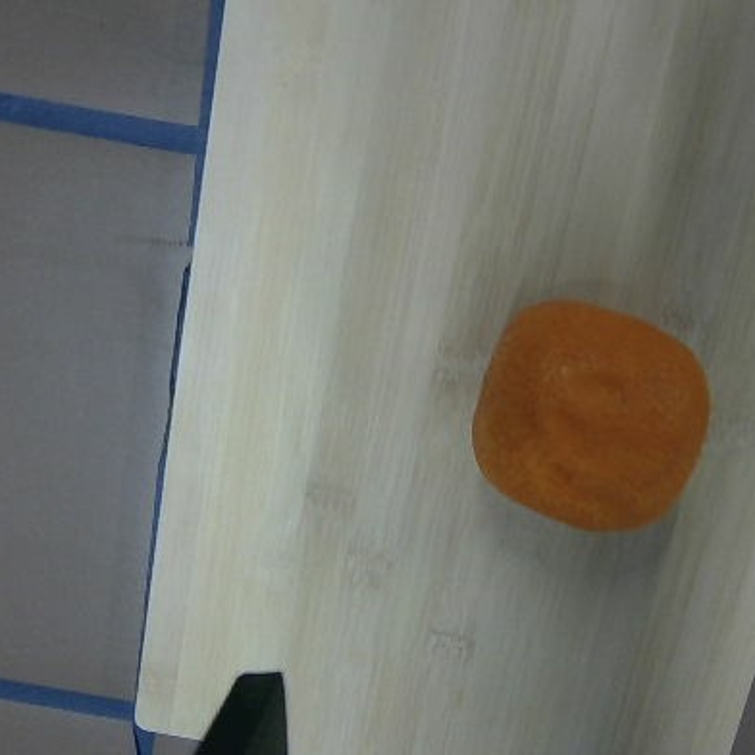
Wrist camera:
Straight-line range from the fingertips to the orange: 0.114 m.
